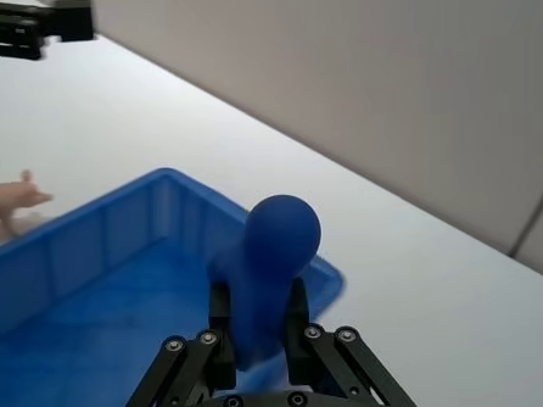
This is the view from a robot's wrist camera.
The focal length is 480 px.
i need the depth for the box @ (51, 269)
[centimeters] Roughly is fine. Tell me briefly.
The box @ (51, 269) sits about 33 cm away.

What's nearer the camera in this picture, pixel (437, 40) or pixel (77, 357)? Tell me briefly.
Pretty sure it's pixel (77, 357).

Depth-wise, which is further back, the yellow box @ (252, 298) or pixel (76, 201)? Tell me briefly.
There isn't a yellow box in this view.

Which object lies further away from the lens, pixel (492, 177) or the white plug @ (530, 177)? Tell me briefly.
I don't see a white plug.

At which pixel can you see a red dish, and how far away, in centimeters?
I don't see any red dish in this image.

